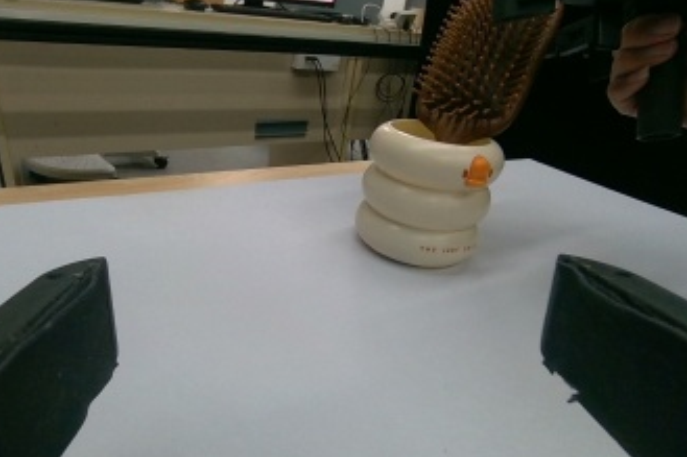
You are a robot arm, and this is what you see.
- Check whether the cup located at column 424, row 193 measures more than 20 cm from side to side.
- No.
